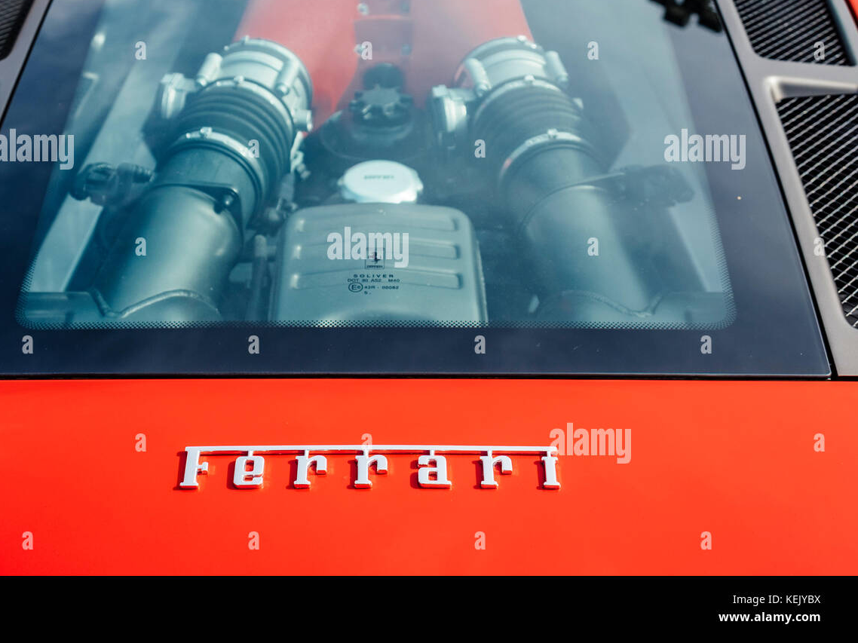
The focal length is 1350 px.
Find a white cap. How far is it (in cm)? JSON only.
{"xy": [381, 182], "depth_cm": 142.6}
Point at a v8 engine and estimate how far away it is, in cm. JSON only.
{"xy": [384, 169], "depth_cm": 144.4}
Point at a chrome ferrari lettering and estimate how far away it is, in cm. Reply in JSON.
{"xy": [370, 460], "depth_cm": 112.2}
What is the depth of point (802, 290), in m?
1.251
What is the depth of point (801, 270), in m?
1.264
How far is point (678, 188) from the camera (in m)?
1.369
